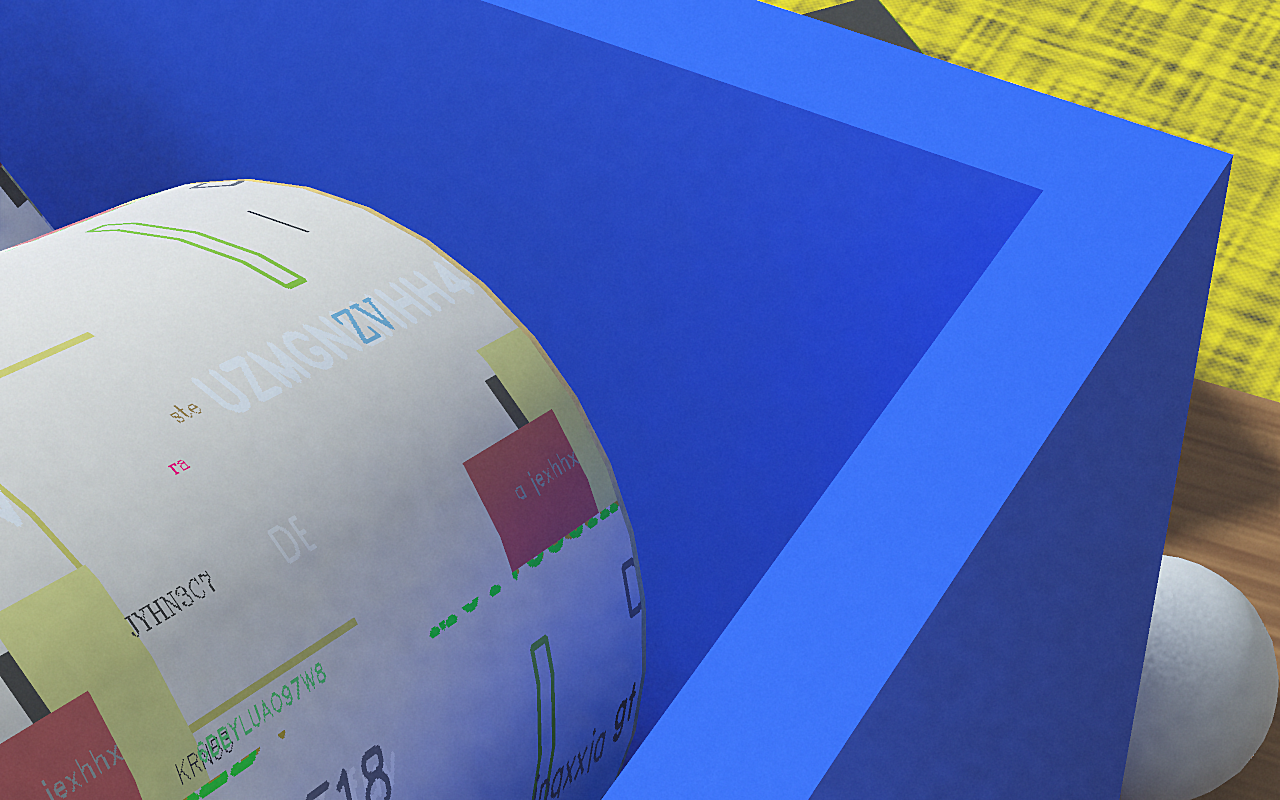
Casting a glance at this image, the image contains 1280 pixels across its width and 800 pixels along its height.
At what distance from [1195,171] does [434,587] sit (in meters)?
0.083

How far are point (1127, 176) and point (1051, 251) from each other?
0.043 feet

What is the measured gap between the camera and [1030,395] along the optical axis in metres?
0.235

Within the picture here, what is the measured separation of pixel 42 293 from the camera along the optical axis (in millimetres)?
221

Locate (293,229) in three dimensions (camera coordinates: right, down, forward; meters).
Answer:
(-0.030, -0.015, 0.241)

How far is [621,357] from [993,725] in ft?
0.220

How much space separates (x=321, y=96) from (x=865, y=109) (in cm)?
6.5

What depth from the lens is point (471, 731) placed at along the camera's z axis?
223mm

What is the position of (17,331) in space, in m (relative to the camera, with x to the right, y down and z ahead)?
(-0.047, -0.005, 0.214)

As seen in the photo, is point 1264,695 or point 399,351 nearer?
point 399,351

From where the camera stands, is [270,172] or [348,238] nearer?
[348,238]

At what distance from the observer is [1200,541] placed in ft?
1.270

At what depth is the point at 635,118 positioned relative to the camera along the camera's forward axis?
10.84 inches

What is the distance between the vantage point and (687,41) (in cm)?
27.1

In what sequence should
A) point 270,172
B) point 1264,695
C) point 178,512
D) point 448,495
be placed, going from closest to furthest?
point 178,512 < point 448,495 < point 270,172 < point 1264,695

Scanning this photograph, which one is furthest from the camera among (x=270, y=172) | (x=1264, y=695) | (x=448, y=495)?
(x=1264, y=695)

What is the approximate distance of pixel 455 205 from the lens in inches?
11.70

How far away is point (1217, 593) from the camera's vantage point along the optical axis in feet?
1.119

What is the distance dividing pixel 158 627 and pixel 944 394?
0.073 metres

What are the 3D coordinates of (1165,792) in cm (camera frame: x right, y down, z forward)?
(6.4, 4.7, 34.1)

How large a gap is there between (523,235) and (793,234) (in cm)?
3.4

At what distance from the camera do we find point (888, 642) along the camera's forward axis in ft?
0.707
